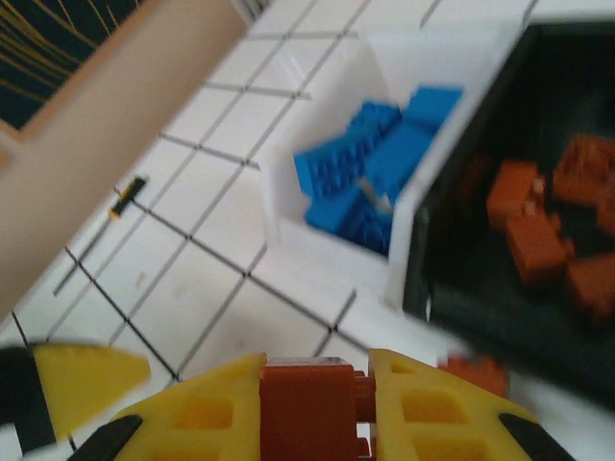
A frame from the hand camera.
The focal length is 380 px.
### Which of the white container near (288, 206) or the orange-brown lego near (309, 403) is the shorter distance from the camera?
The orange-brown lego is closest.

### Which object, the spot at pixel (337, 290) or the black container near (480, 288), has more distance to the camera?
Probably the spot at pixel (337, 290).

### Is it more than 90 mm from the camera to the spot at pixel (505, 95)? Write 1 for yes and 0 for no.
1

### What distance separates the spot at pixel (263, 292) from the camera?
Approximately 31.0 cm.

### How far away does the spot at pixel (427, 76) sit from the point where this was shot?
Looks like 28.5 cm.

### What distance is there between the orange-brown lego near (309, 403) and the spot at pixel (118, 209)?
My estimate is 47.3 cm.

